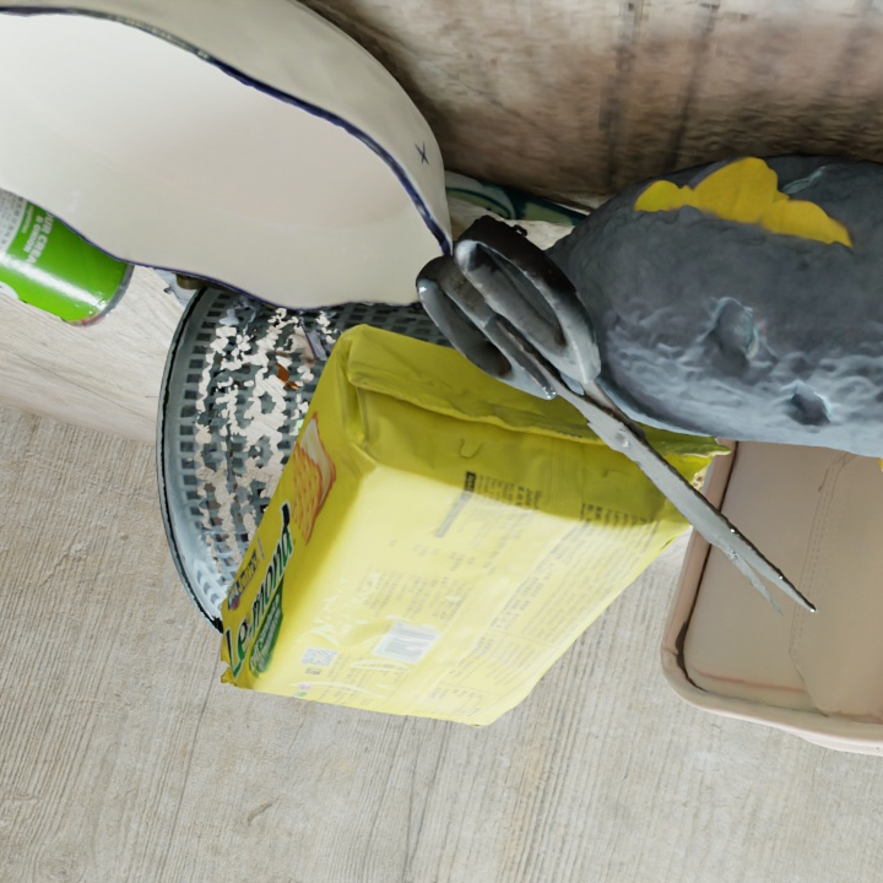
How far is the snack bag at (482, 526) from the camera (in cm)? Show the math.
Endpoints: (324, 368), (688, 526)
Real size: about 17.8 cm
Apparent size = sqrt((688 - 324)^2 + (526 - 368)^2) = 397 px
Focal length: about 1130 px
Distance from the camera = focal length * real size / apparent size = 1130 * 17.8 / 397 = 50.7 cm
